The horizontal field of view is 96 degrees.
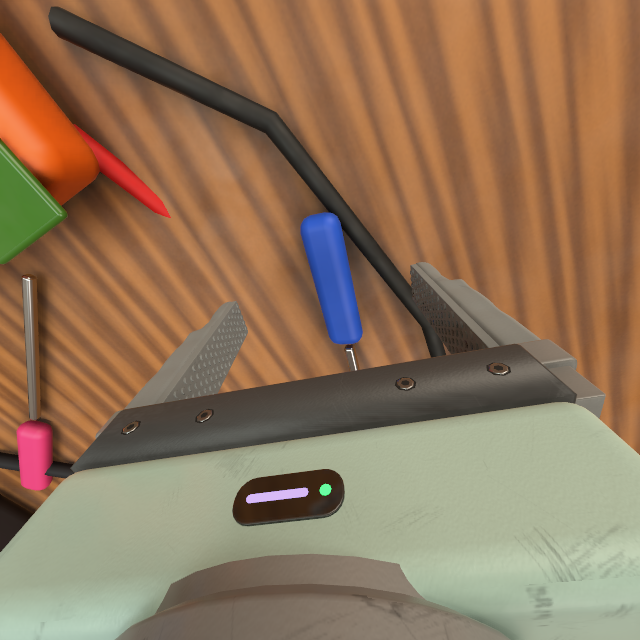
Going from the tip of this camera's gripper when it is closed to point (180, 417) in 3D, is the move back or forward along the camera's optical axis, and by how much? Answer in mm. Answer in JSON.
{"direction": "back", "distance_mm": 111}

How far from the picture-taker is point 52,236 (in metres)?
0.23

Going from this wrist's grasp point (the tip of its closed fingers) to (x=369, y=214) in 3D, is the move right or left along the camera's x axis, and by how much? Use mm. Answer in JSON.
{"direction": "right", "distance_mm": 35}

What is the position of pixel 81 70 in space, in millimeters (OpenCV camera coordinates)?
(-149, -155, 179)

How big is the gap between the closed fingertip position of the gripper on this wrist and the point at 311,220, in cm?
5.7

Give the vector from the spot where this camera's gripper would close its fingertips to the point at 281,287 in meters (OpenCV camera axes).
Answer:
(-0.035, -0.015, 0.059)

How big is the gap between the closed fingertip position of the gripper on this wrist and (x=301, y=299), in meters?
0.07

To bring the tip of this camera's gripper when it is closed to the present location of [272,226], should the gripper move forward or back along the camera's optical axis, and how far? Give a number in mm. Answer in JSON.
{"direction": "forward", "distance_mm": 36}

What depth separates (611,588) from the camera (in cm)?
3.3

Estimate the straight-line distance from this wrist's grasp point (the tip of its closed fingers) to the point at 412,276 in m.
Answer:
0.06

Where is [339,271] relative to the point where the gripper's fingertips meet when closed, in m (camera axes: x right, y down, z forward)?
(0.011, -0.023, 0.024)

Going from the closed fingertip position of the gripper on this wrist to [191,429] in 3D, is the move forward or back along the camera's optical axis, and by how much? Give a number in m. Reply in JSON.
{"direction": "back", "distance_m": 0.116}

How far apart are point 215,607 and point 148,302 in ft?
0.87

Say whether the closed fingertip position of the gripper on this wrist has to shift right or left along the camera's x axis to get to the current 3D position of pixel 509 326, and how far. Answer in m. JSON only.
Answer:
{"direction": "right", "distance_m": 0.060}

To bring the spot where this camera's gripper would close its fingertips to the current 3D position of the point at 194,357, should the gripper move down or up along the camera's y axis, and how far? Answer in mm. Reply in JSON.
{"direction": "down", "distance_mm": 29}

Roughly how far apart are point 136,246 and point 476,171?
0.26m

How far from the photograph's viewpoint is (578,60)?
0.18m

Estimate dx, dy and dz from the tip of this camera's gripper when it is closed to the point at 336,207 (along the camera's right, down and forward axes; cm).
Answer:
(0.9, -6.7, 1.9)

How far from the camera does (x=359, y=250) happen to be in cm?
23.0

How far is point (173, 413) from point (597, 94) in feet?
0.96
